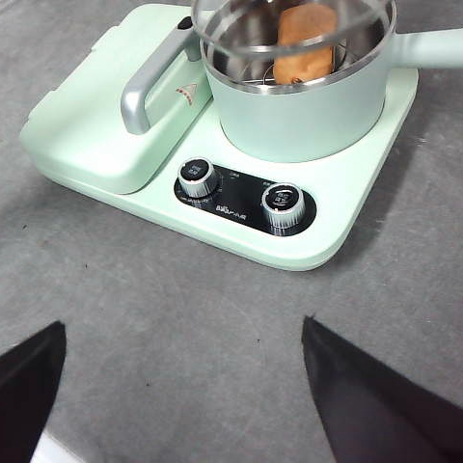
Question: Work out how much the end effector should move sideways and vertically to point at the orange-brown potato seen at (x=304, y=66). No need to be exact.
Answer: right 0.10 meters / up 0.07 meters

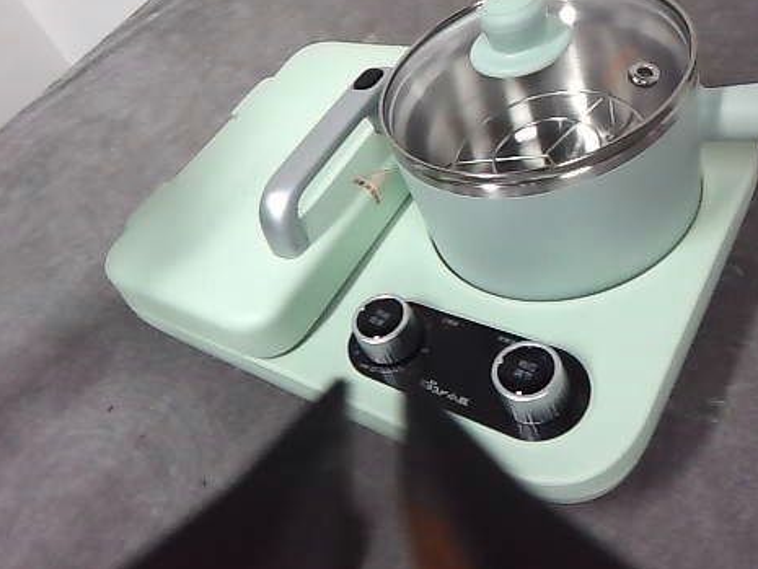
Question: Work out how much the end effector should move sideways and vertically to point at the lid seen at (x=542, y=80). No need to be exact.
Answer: right 0.08 meters / up 0.01 meters

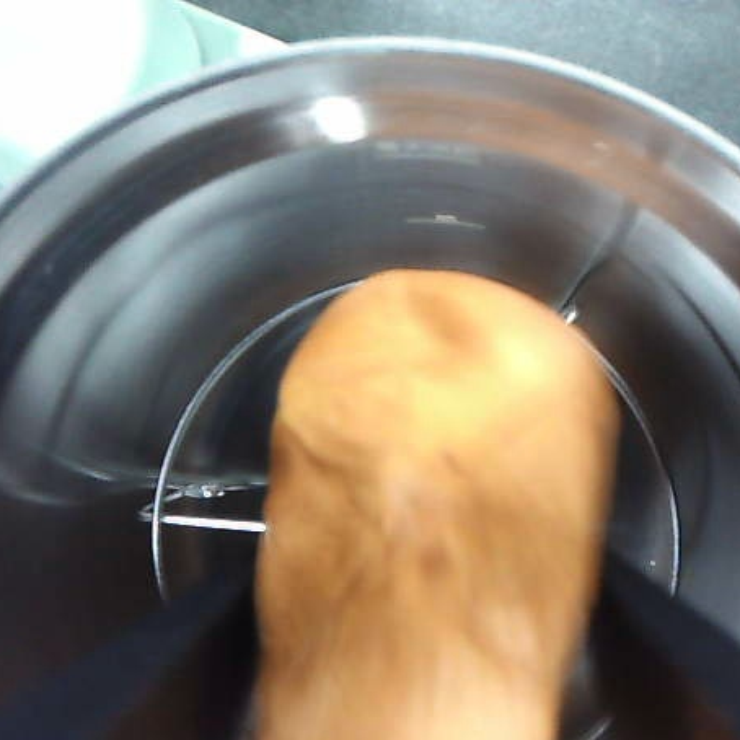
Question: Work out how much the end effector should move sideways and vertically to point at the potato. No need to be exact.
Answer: right 0.00 meters / up 0.03 meters

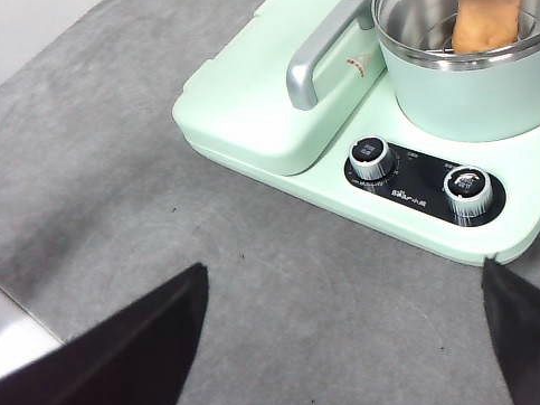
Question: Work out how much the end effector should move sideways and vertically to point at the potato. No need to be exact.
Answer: right 0.11 meters / up 0.03 meters

